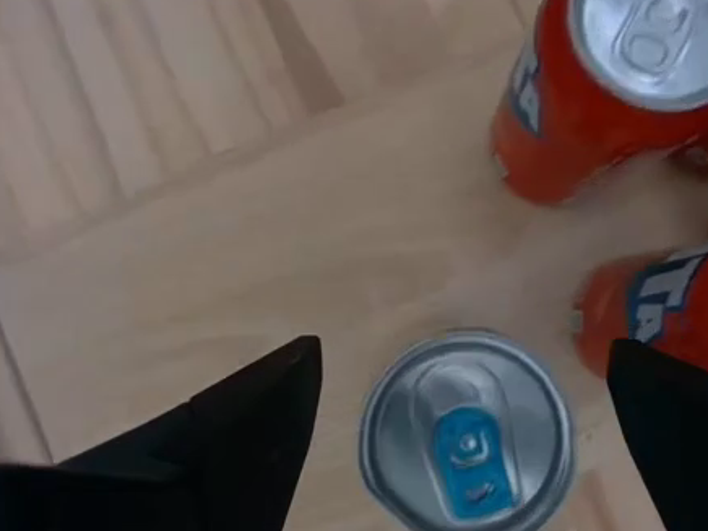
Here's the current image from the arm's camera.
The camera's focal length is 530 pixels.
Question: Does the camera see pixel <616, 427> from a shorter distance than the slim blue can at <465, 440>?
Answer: no

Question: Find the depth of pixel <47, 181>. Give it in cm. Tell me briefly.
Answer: Measured from the camera, pixel <47, 181> is 32.7 cm away.

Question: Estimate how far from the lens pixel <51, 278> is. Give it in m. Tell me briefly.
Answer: From the lens, pixel <51, 278> is about 0.280 m away.

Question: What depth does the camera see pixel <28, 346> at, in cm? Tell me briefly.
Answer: The depth of pixel <28, 346> is 27.8 cm.

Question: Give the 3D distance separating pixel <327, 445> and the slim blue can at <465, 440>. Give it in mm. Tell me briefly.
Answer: Pixel <327, 445> and the slim blue can at <465, 440> are 149 mm apart.

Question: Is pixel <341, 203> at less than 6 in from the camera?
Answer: no

